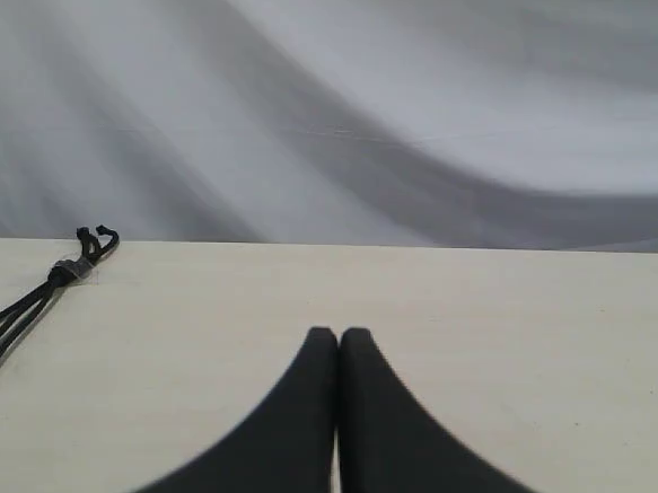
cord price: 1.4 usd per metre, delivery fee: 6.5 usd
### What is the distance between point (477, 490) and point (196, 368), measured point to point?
44.2 cm.

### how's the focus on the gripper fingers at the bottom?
soft and blurry

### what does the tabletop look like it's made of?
it looks like pale wood or a wood-look laminate.

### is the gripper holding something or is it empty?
the gripper looks empty, with nothing held between its fingers.

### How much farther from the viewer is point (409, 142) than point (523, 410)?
36.8 cm.

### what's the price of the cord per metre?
1.4 usd per metre

